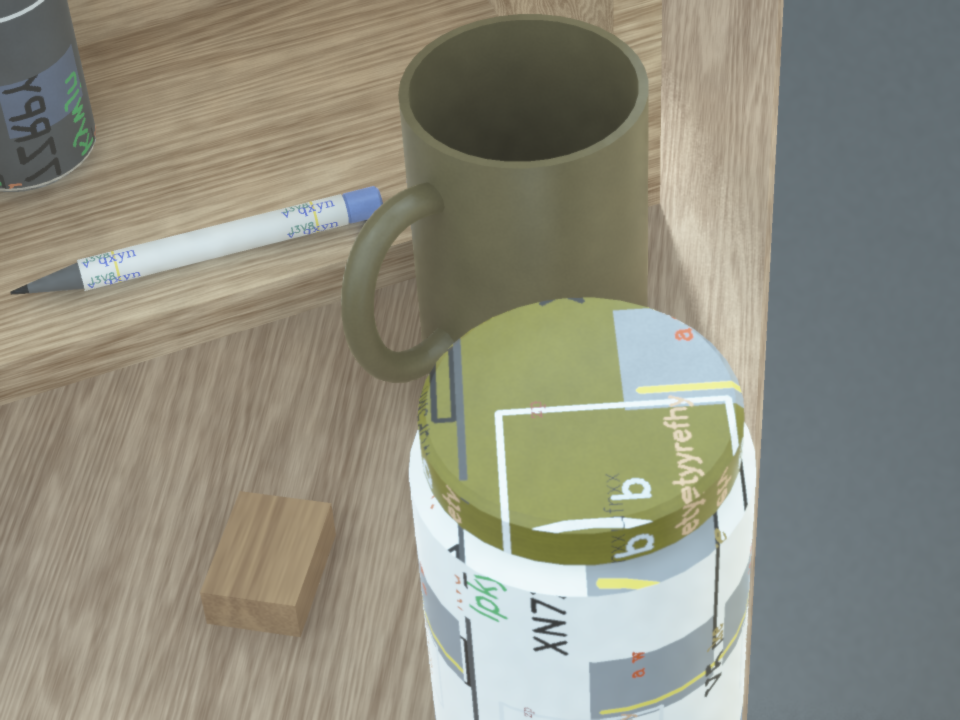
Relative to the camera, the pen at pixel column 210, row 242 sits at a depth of 0.725 meters.
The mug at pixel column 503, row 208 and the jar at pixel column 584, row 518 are 0.171 meters apart.
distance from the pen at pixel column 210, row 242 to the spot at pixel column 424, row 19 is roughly 0.151 meters
